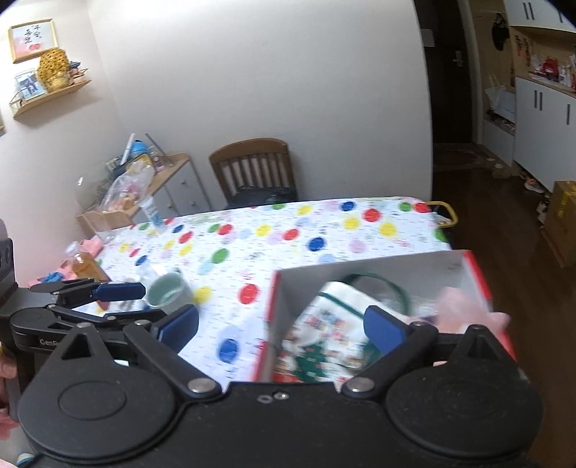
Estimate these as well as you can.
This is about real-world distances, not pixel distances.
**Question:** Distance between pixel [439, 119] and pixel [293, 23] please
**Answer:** 2148 millimeters.

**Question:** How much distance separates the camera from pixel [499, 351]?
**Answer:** 61 millimeters.

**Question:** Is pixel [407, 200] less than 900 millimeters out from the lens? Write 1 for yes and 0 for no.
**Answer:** 1

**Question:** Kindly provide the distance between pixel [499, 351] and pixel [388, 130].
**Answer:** 1303 millimeters.

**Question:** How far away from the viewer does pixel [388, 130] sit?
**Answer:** 1138 millimeters.

